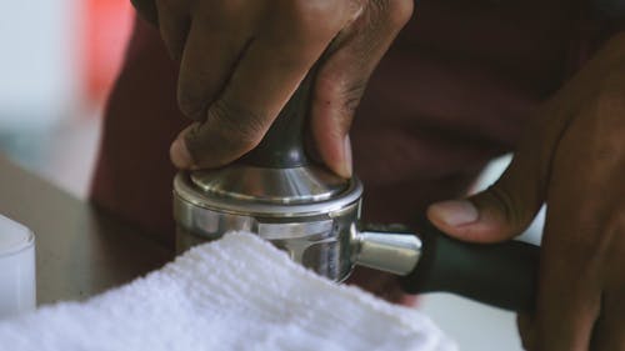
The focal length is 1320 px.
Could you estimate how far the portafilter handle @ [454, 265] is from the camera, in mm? 521 mm
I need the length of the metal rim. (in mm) 66 mm
